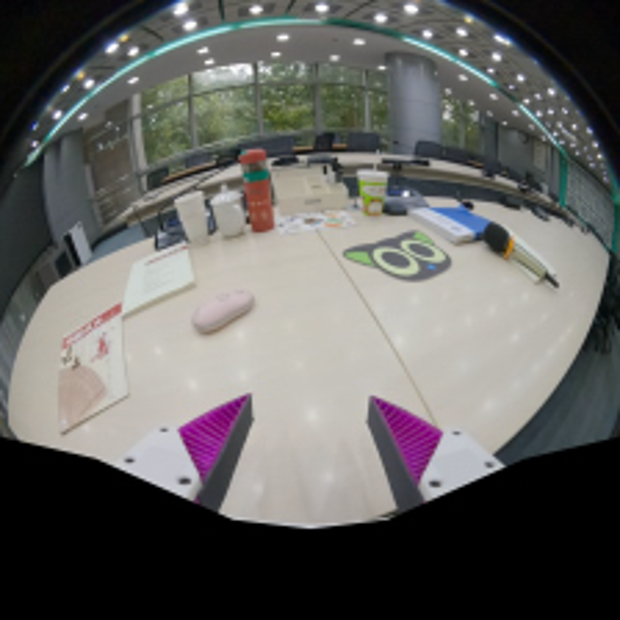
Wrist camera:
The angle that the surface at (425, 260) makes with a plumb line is 89 degrees.
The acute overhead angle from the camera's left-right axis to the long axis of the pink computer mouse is 43 degrees.
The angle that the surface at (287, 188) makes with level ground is 33 degrees.
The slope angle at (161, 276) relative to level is 1 degree.
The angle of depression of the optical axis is 42 degrees.
